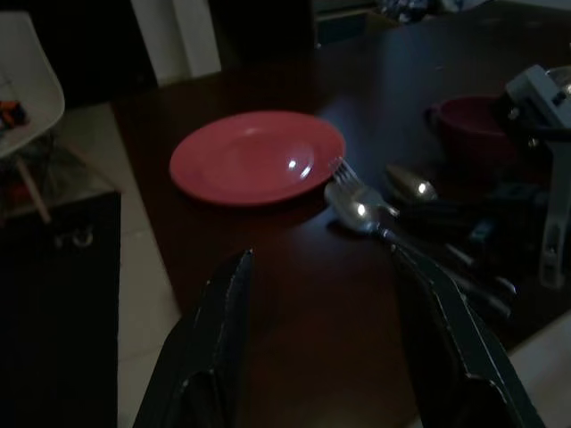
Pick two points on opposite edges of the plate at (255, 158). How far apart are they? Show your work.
Actual size ~ 20.7 cm
Edge pixels: (170, 167), (345, 149)
Apparent size = sqrt((345 - 170)**2 + (167 - 149)**2) = 176 px
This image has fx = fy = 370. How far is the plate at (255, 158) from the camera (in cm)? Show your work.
Depth = focal length * actual size / apparent size = 370 * 20.7 / 176 = 43.5 cm
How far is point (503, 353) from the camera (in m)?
0.068
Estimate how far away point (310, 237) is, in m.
0.344
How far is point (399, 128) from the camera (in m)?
0.491
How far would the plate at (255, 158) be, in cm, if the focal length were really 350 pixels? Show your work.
Depth = focal length * actual size / apparent size = 350 * 20.7 / 176 = 41.2 cm
